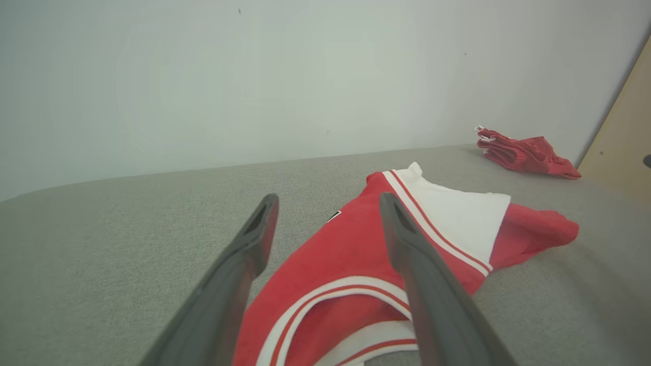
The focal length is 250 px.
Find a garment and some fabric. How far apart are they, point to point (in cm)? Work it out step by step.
Garment: at (328, 315), depth ~ 17.0 cm
Fabric: at (525, 155), depth ~ 43.5 cm
Offset in the image plane ~ 39.2 cm
Depth offset = 43.5 - 17.0 = 26.5 cm
Straight-line distance = sqrt(offset in the image plane**2 + depth offset**2) = sqrt(39.2**2 + 26.5**2) = 47.3 cm
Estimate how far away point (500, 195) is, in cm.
26.7
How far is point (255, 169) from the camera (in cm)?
40.9
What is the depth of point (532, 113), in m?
0.843
